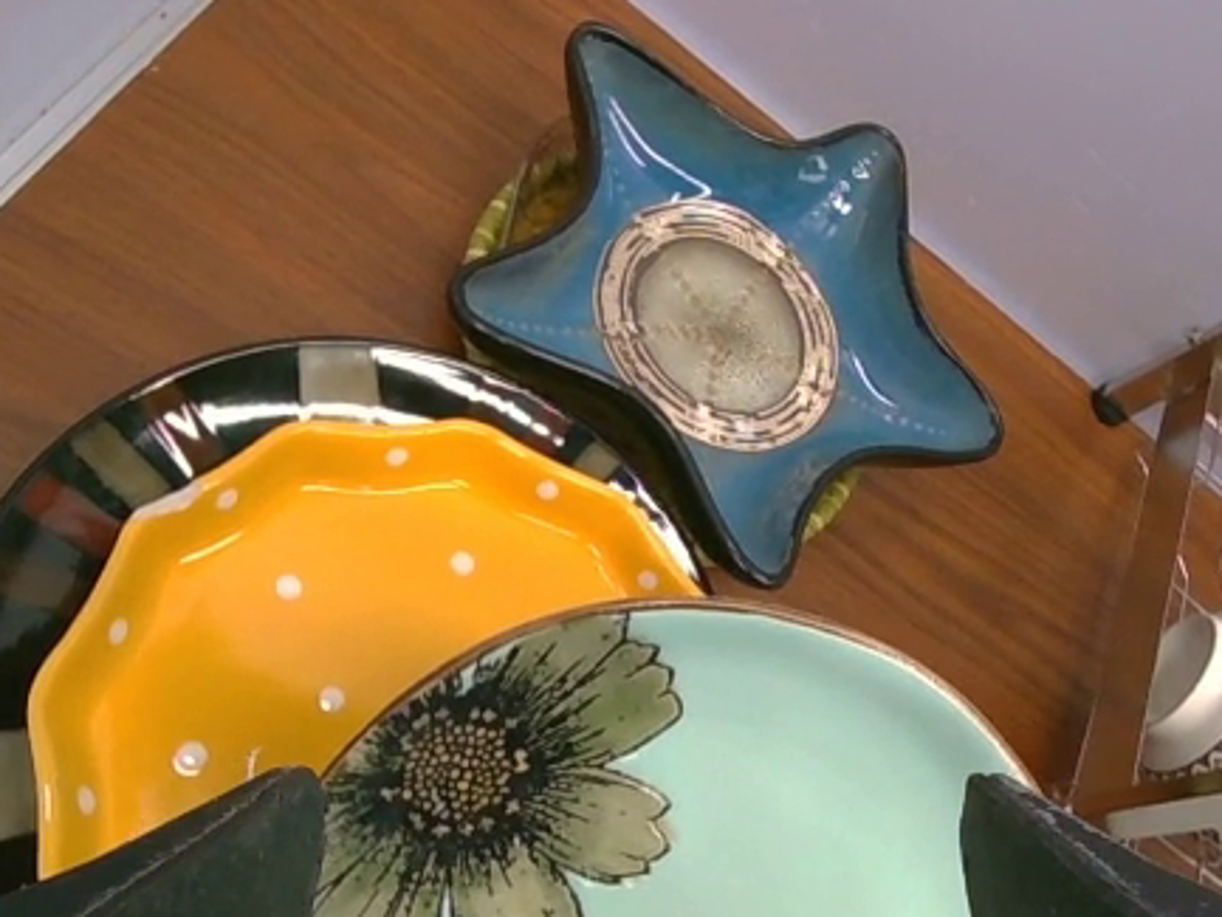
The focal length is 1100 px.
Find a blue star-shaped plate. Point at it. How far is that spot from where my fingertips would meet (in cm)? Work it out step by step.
Where the fingertips would meet: at (640, 794), depth ≈ 14.8 cm
Blue star-shaped plate: at (723, 306), depth ≈ 42.6 cm
Forward = object depth - fingertip depth = 42.6 - 14.8 = 27.8 cm
Right of the fingertips ≈ 1.7 cm
Down from the fingertips ≈ -14.3 cm
Straight-line distance = sqrt(forward^2 + right^2 + down^2) = sqrt(27.8^2 + 1.7^2 + (-14.3)^2) = 31.3 cm
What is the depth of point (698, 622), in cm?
23.8
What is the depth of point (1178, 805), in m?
0.366
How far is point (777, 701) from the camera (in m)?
0.250
